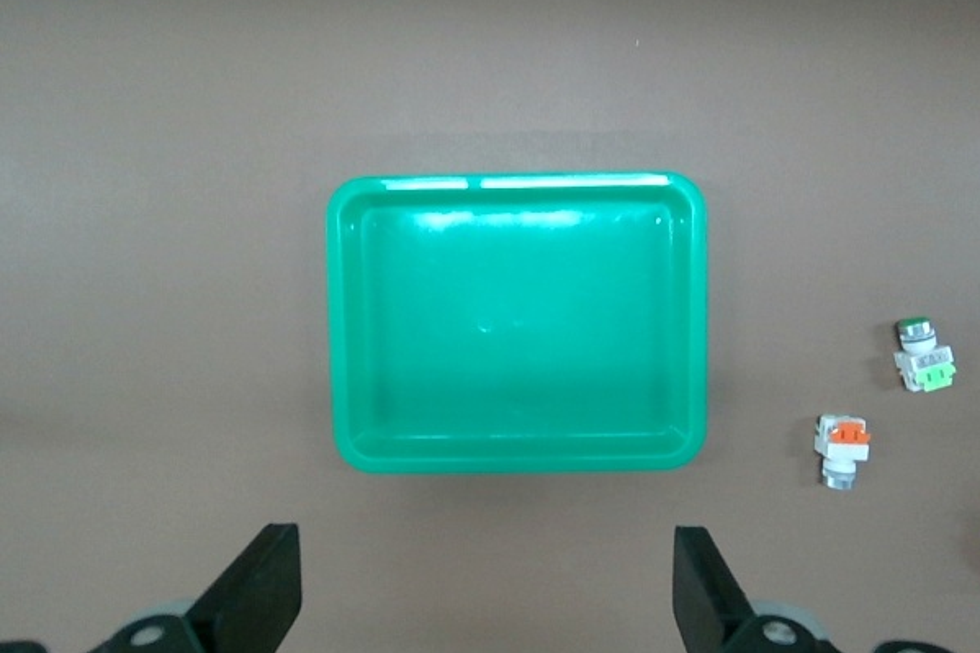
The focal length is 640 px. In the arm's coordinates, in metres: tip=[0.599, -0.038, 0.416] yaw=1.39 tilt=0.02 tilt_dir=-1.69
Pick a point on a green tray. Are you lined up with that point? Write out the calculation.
Green tray: pixel (517, 316)
Spot straight below the gripper: (527, 326)
Gap right in the image: about -0.008 m
Gap up in the image: about 0.010 m
Image right, in the arm's axes = (cos(yaw), sin(yaw)) = (cos(1.39), sin(1.39)) = (0.180, 0.984)
Image up, in the arm's axes = (-sin(yaw), cos(yaw)) = (-0.984, 0.180)
Move = gap right * image right + gap up * image up = -0.008 * (0.180, 0.984) + 0.010 * (-0.984, 0.180) = (-0.011, -0.006) m
Goal = tip + move = (0.599, -0.038) + (-0.011, -0.006) = (0.588, -0.044) m
Length of the move = sqrt((-0.011)^2 + (-0.006)^2) = 0.013 m
Lined up (within 0.02 m)? 0.013 < 0.02, so yes
